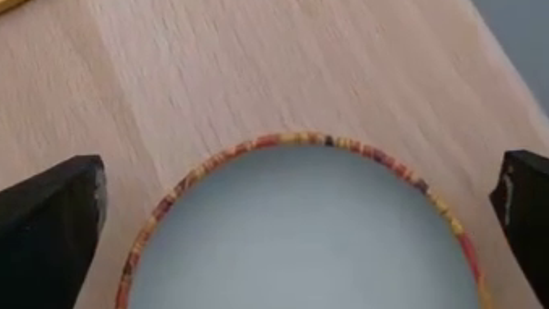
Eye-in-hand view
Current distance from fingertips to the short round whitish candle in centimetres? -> 2.6 centimeters.
